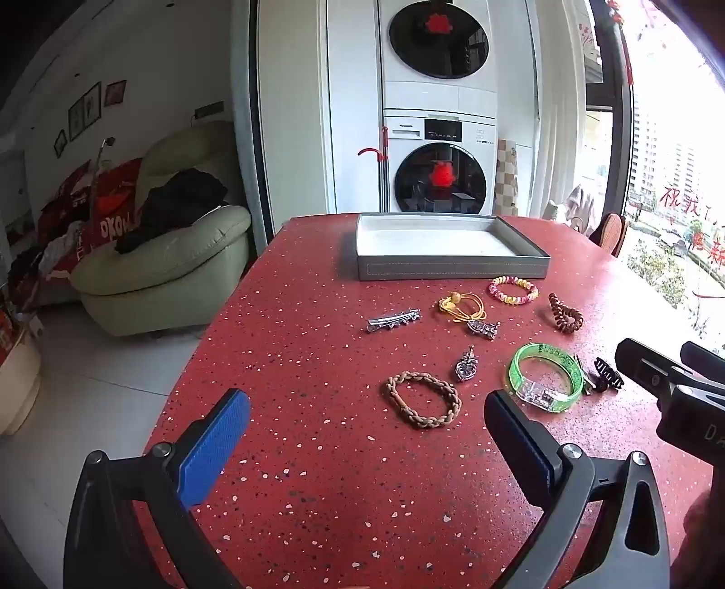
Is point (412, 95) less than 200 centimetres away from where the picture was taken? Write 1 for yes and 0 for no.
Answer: 1
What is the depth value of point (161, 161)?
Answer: About 114.4 centimetres
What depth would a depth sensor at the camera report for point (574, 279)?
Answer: About 36.5 centimetres
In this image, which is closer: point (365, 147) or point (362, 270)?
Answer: Point (362, 270)
